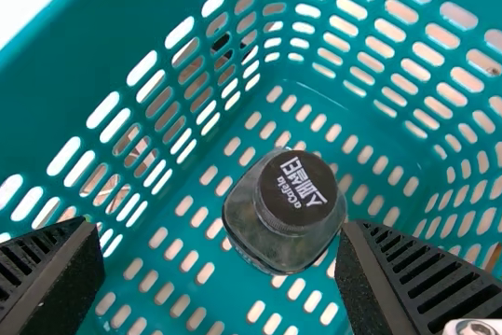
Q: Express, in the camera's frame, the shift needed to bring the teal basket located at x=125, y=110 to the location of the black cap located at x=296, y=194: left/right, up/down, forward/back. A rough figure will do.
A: Right by 0.10 m, down by 0.05 m, back by 0.05 m
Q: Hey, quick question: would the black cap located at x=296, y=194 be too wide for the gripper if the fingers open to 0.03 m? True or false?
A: True
